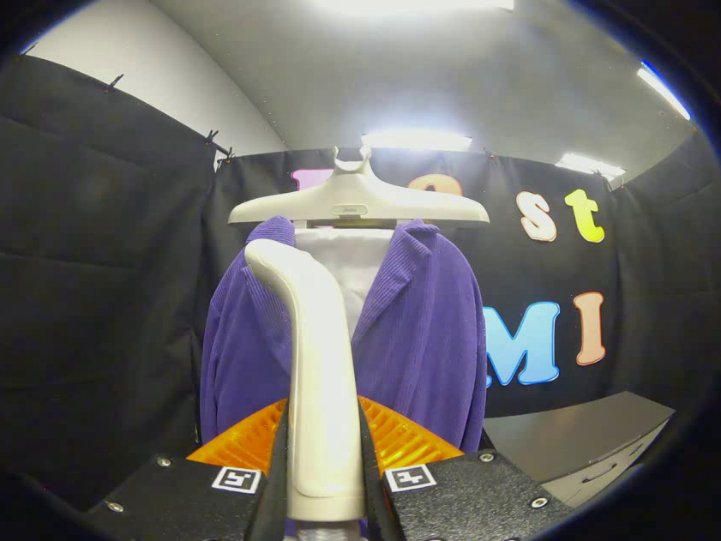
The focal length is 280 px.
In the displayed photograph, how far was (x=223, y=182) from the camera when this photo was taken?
1048 millimetres

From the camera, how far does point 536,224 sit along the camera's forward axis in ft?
3.013

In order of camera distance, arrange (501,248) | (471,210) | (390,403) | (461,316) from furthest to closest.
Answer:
(501,248)
(471,210)
(461,316)
(390,403)

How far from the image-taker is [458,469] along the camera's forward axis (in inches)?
2.27

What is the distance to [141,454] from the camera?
1.504 ft

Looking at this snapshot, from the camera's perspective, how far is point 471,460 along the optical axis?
61 mm

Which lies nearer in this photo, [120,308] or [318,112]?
[120,308]

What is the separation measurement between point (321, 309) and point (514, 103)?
3279mm

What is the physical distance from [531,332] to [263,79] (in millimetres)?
3088

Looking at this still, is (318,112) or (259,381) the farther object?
(318,112)

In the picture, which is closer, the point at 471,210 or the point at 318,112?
the point at 471,210

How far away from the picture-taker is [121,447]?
409mm

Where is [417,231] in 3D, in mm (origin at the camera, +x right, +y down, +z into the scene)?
(69, -54, 331)

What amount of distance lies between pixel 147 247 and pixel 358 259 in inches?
29.28

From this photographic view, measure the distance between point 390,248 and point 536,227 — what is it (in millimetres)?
886

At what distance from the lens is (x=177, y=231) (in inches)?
32.68

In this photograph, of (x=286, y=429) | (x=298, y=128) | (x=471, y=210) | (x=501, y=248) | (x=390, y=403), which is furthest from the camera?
(x=298, y=128)

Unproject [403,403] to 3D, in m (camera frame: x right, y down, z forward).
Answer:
(0.052, 0.166, 0.276)

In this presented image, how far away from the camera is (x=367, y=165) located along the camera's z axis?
15.94 inches

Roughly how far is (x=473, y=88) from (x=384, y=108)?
3.403ft

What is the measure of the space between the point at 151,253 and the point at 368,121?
299.2cm

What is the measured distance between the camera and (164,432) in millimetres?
568

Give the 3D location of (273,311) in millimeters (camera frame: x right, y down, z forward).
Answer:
(-92, 50, 286)
